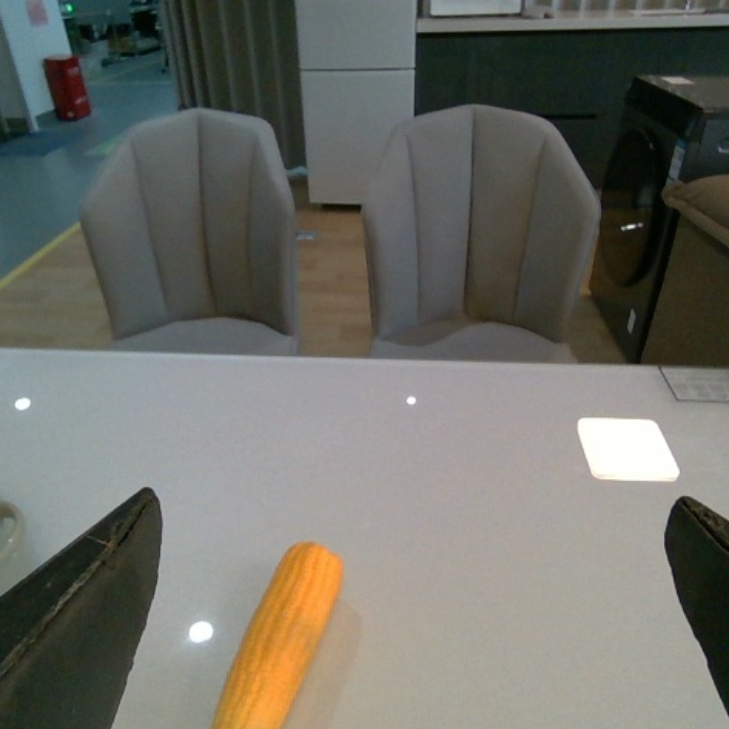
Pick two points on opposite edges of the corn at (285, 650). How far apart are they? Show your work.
Actual span ≈ 4.7 cm
Edges: (246, 634), (310, 661)
Apparent span = √((310 − 246)² + (661 − 634)²) = 69 px
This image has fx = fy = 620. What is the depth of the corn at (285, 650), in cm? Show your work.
Depth = focal length × actual span ÷ apparent span = 620 × 4.7 ÷ 69 = 42.2 cm
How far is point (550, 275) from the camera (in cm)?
119.6
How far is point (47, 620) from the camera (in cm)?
7.0
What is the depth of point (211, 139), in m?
1.181
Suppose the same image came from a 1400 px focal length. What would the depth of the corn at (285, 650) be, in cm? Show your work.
Depth = focal length × actual span ÷ apparent span = 1400 × 4.7 ÷ 69 = 95.4 cm
